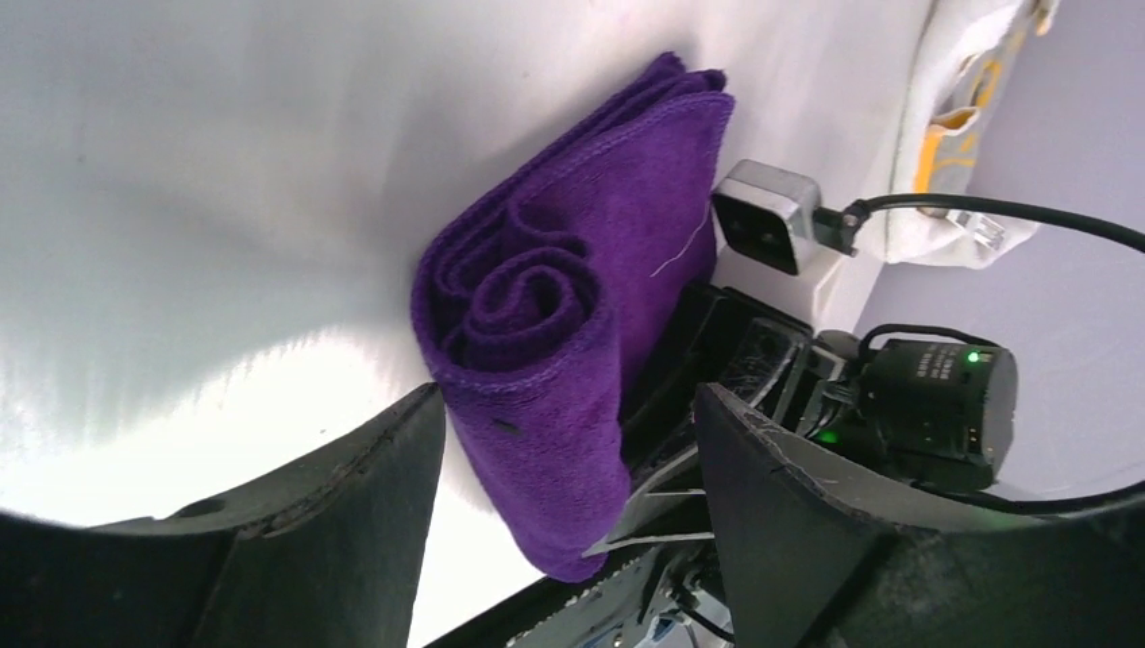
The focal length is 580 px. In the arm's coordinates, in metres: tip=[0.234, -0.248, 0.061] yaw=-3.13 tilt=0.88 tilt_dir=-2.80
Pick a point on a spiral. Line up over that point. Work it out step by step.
Spiral: at (527, 304)
Going straight down, the gripper lands at: (554, 386)
Offset right in the picture ≈ 0.011 m (measured parallel to the ground, though from here the point appears left of the landing spot)
Offset up in the picture ≈ 0.012 m
Picture right, in the arm's axes = (cos(yaw), sin(yaw)) = (cos(-3.13), sin(-3.13)) = (-1.000, -0.012)
Picture up, in the arm's axes = (-sin(yaw), cos(yaw)) = (0.012, -1.000)
Move = offset right × picture right + offset up × picture up = 0.011 × (-1.000, -0.012) + 0.012 × (0.012, -1.000) = (-0.011, -0.012) m
Goal = tip + move = (0.234, -0.248) + (-0.011, -0.012) = (0.223, -0.260) m
Distance to move = √((-0.011)² + (-0.012)²) = 0.016 m
Lined up to begin with (within 0.02 m)? 0.016 < 0.02, so yes
